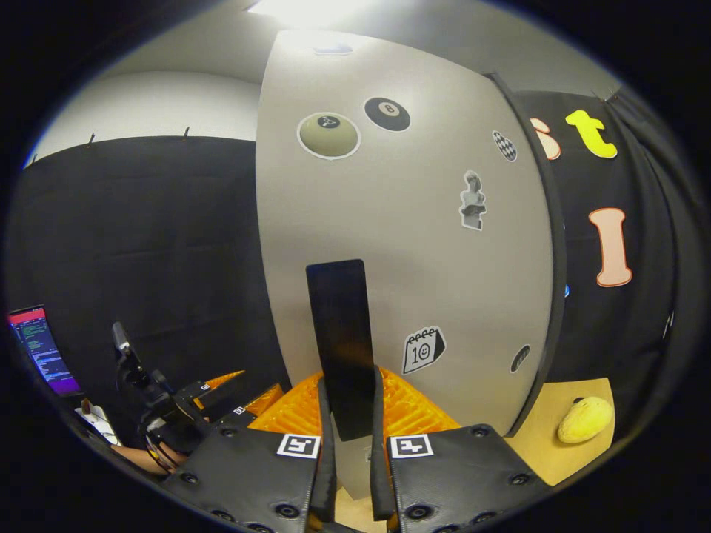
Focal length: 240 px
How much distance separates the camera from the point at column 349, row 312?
About 0.115 metres
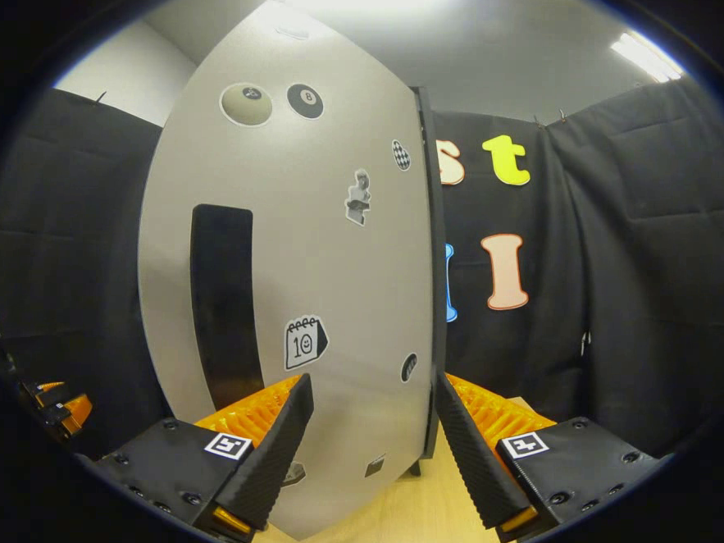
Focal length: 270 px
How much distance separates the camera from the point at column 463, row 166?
About 0.846 metres
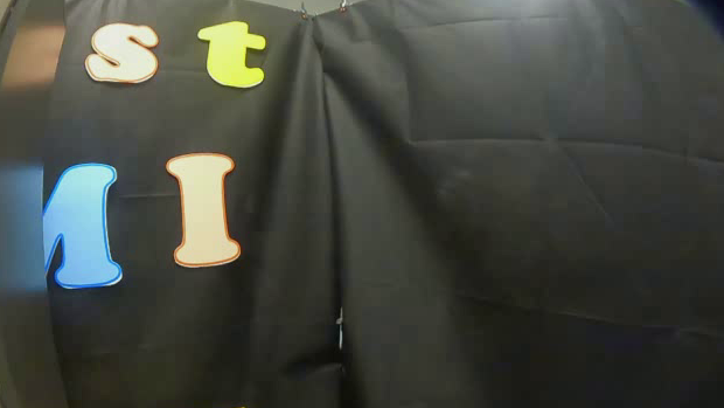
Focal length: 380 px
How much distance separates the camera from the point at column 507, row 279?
About 0.692 metres
